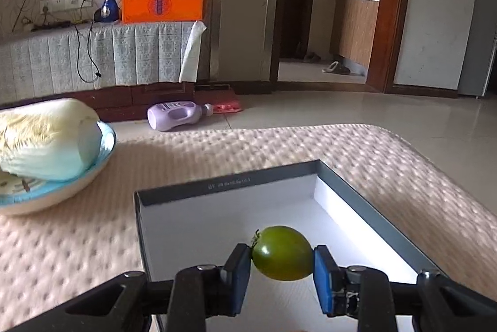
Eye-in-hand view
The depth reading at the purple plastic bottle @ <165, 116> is 146.6 centimetres.
